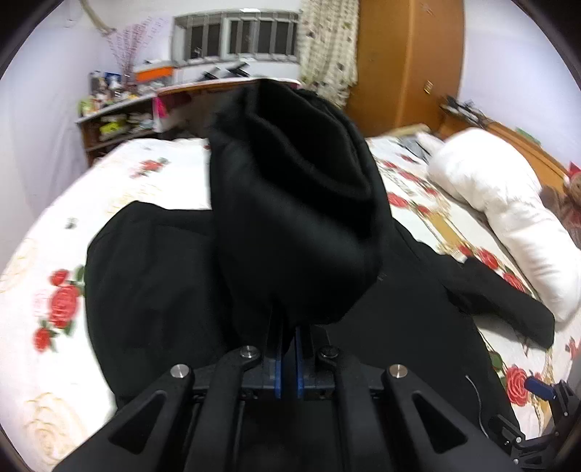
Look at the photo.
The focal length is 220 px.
Question: Camera distance of the surface at (409, 77)?
Answer: The camera is 884 millimetres from the surface at (409, 77).

Question: Estimate the distance from the camera to the surface at (233, 63).
Answer: Somewhere near 1268 millimetres.

Question: dist the surface at (113, 175) to the surface at (233, 63)?
Answer: I'd say 1413 millimetres.

Question: Is the surface at (389, 83) out past 540 millimetres from the camera?
Answer: Yes.

Question: What distance separates the surface at (317, 376) from the camera?
Answer: 69 millimetres from the camera.

Question: i need the depth for the surface at (113, 175)
Answer: 561 millimetres or so.

Question: I'd like to know the distance between the surface at (392, 272) and the surface at (409, 77).
Answer: Looks like 1323 millimetres.

